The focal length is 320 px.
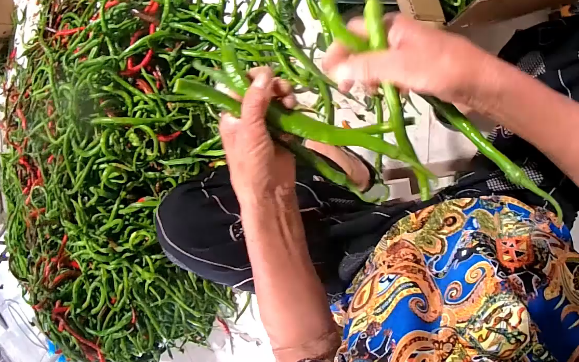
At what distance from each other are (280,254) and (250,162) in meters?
0.10

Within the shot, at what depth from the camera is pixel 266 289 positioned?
33.2 cm

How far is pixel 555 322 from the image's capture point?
16.0 centimetres

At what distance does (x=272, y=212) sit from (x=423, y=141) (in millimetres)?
461

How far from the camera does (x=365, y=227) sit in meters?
0.38

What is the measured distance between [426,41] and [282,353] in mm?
358

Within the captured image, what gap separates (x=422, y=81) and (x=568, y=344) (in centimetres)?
23.0

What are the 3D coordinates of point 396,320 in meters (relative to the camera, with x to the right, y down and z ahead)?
(0.089, 0.129, 0.256)

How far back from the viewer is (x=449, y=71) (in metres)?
0.20

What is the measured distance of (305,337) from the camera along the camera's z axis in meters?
0.34

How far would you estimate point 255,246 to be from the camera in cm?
31.4

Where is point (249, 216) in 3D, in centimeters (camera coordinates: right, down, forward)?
(-3.9, 3.4, 30.3)

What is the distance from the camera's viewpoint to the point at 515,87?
18.5 cm

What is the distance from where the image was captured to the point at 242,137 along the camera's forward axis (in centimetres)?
28.0

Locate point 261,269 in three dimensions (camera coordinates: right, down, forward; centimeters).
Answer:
(-3.2, 9.1, 32.4)

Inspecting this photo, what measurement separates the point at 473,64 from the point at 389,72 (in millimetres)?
66

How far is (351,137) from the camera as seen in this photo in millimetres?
308
